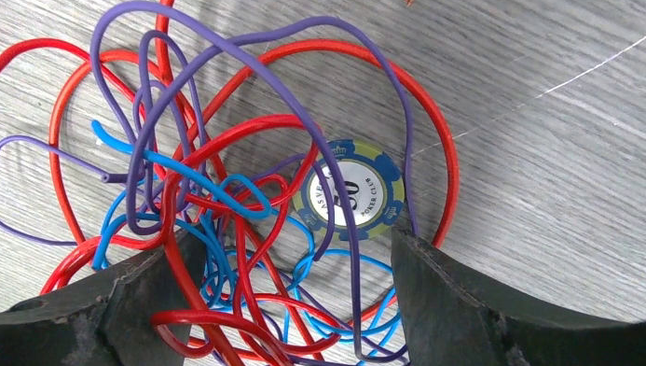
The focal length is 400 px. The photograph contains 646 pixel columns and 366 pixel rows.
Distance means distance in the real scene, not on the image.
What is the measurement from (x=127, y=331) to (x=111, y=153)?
92 millimetres

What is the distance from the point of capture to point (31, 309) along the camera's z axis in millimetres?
69

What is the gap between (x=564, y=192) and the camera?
0.451ft

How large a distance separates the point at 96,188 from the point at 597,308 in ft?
0.67

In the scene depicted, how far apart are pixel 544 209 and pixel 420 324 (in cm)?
6.4

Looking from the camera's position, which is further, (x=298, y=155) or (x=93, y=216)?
(x=93, y=216)

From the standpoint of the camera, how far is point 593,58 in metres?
0.12

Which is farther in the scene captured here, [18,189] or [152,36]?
[18,189]

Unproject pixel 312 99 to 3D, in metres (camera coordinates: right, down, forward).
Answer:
(-0.004, -0.027, 0.133)

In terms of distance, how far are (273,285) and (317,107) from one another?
0.08 m

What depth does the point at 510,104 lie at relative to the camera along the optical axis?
127 millimetres

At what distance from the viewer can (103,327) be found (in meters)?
0.07

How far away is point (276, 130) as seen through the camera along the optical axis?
0.459 ft

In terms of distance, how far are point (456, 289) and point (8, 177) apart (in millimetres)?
182

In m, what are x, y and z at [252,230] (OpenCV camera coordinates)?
(-0.027, 0.018, 0.152)

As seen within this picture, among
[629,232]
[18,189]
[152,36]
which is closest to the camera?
[152,36]

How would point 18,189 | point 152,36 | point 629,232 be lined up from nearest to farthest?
point 152,36 → point 629,232 → point 18,189

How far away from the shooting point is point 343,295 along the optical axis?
17.0 cm

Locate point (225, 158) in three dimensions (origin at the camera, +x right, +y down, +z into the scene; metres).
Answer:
(-0.036, -0.009, 0.147)

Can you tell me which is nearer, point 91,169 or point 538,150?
point 538,150

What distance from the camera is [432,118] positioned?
0.419ft

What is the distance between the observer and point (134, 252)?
0.17 metres
